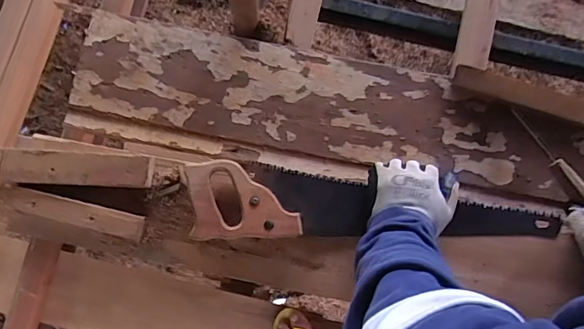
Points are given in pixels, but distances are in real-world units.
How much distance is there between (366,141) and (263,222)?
20.2cm

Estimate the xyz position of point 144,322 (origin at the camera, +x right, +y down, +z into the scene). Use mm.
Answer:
(-386, 415, 1212)

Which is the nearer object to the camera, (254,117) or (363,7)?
(254,117)

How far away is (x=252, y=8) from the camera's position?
2.094ft

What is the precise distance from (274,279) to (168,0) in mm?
2120

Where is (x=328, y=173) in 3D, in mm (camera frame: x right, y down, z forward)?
(54, 13, 683)

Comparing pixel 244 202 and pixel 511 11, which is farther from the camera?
pixel 511 11

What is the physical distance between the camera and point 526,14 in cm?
228.4

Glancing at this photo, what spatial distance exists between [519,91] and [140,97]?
0.557m

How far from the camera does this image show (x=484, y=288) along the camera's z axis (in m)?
0.624

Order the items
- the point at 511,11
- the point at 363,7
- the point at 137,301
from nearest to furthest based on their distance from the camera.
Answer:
the point at 137,301 < the point at 363,7 < the point at 511,11

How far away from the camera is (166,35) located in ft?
2.296

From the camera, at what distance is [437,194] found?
58.8 centimetres

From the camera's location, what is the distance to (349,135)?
2.246 feet

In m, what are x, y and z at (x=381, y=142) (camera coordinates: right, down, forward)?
(0.133, -0.033, 0.683)

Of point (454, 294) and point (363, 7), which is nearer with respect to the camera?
point (454, 294)

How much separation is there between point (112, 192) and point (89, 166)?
0.147 feet

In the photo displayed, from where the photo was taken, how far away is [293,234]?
0.605 meters

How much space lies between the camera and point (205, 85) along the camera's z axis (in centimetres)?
69.1

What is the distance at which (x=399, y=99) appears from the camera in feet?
2.259

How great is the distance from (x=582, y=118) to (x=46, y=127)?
2.340 m

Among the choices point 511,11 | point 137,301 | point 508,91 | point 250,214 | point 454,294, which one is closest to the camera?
point 454,294

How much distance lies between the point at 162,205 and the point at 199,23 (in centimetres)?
195.3
